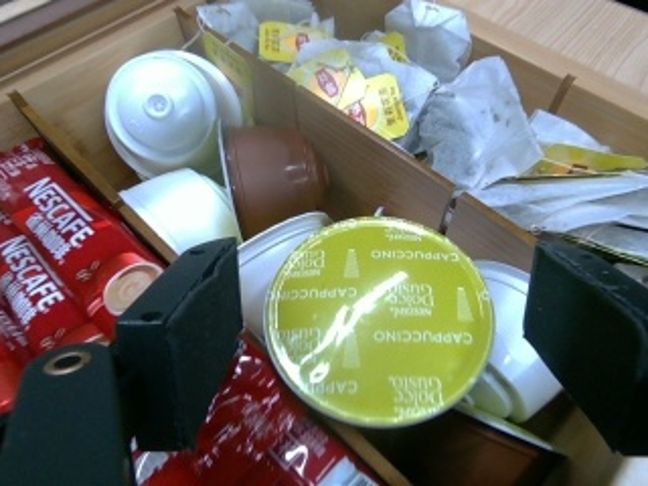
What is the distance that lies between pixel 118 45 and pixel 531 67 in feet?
0.509

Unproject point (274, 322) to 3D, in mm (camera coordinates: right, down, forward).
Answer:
(-11, 18, 100)

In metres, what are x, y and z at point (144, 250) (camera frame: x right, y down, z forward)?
(-0.048, 0.002, 0.119)

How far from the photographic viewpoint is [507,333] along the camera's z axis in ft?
0.397

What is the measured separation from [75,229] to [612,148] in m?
0.176

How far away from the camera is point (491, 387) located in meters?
0.118

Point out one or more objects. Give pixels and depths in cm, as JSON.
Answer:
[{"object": "yellow cappuccino pod", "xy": [379, 318], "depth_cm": 9.7}]

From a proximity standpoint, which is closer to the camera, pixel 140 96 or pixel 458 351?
pixel 458 351

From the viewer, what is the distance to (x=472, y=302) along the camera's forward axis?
0.325ft

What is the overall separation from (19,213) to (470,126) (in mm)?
148

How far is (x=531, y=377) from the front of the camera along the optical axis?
0.118 m

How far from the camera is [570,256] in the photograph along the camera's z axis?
7.9cm

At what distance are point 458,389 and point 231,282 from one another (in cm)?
5.1

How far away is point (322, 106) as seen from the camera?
0.488 feet

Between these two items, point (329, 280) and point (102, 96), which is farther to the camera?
point (102, 96)

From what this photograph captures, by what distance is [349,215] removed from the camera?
17.0 centimetres

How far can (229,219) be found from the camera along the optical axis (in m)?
0.144

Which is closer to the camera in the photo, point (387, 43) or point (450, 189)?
point (450, 189)
